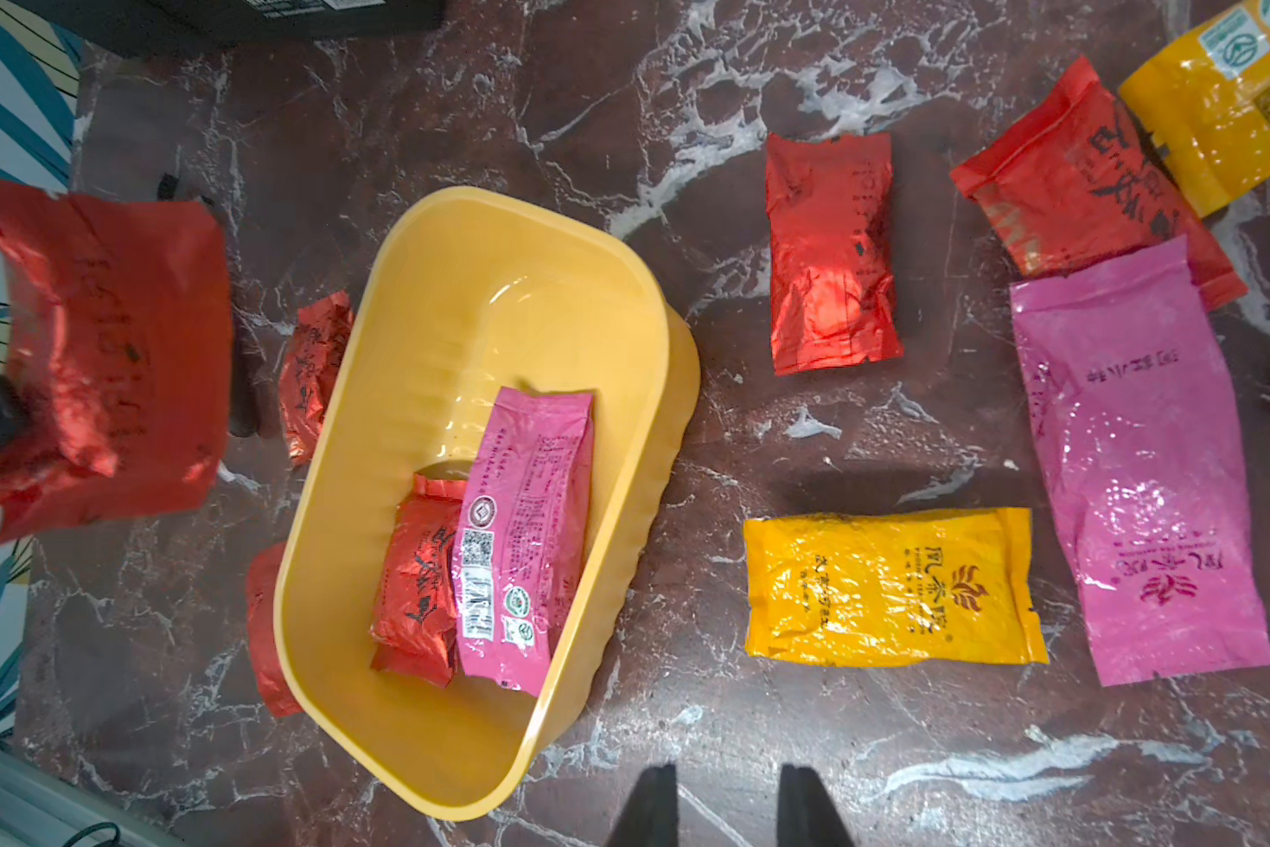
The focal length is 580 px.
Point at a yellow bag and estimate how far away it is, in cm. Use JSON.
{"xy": [896, 588], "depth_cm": 22.1}
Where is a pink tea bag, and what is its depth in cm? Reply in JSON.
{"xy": [1132, 412], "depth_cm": 19.2}
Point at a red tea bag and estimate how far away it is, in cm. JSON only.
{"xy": [1075, 199], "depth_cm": 20.7}
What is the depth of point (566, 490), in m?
0.278
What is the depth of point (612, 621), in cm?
28.1
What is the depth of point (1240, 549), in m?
0.189
